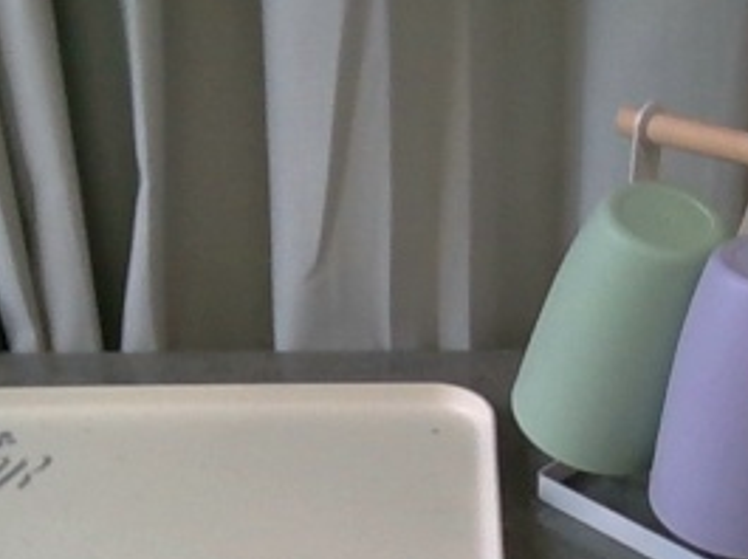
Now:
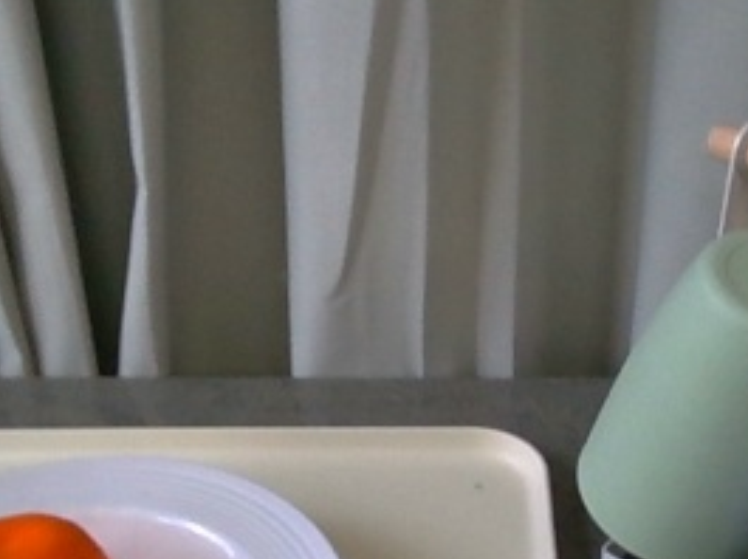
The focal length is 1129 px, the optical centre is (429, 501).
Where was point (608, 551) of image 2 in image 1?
[543, 475]
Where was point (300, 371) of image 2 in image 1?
[282, 345]
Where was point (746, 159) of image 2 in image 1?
[646, 133]
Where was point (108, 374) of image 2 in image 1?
[112, 349]
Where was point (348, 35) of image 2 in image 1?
[320, 41]
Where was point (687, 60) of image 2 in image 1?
[610, 63]
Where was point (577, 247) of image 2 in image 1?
[524, 231]
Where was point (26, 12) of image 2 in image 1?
[46, 24]
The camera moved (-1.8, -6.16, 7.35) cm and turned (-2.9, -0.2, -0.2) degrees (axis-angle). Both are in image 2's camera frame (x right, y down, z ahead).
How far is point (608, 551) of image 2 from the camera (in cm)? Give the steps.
Same point in image 1: (543, 475)
Lens distortion: small
Corrected for the turn = (543, 475) rotated by (2.9, 0.2, 0.2) degrees = (547, 418)
Parallax in y = 418 - 551 = -133 px
Pixels from centre = 418 - 501 = -83 px
Depth = (focal length * move down - pixels from centre * move ahead) / parallax = (1129 * (-6.16) - (-83) * 7.35) / (-133) = (-6954.64 - (-610.05)) / (-133) = -6344.59 / (-133) = 47.7 cm
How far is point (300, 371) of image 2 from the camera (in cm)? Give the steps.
Same point in image 1: (282, 345)
Lens distortion: small
Corrected for the turn = (282, 345) rotated by (2.9, 0.2, 0.2) degrees = (285, 286)
Parallax in y = 286 - 371 = -85 px
Pixels from centre = 286 - 501 = -215 px
Depth = (focal length * move down - pixels from centre * move ahead) / parallax = (1129 * (-6.16) - (-215) * 7.35) / (-85) = (-6954.64 - (-1580.25)) / (-85) = -5374.39 / (-85) = 63.2 cm
